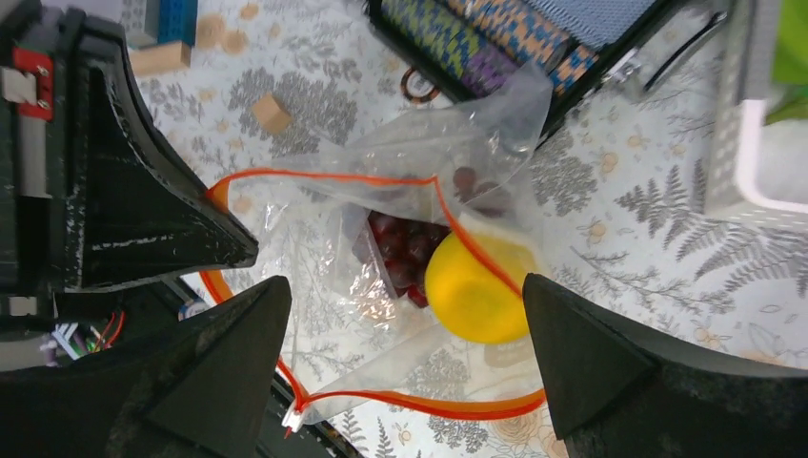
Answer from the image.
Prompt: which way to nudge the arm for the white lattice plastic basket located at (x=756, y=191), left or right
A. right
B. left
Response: A. right

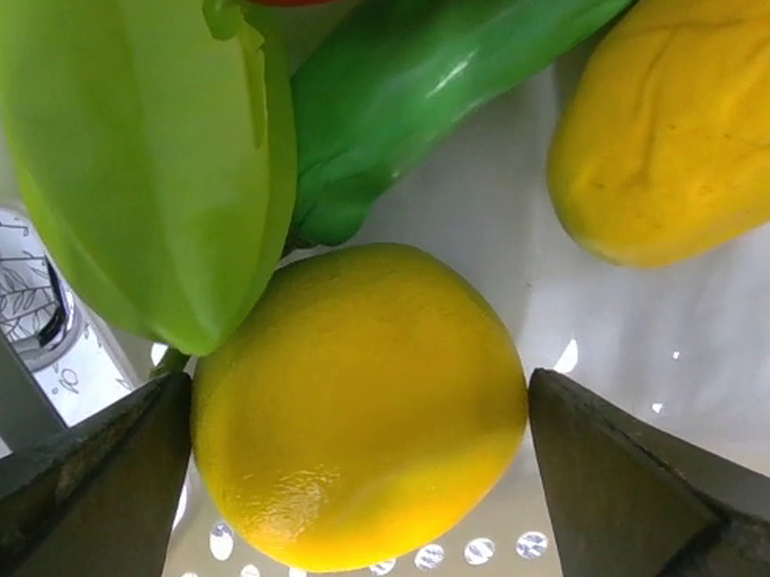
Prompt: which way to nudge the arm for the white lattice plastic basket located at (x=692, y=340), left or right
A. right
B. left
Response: A. right

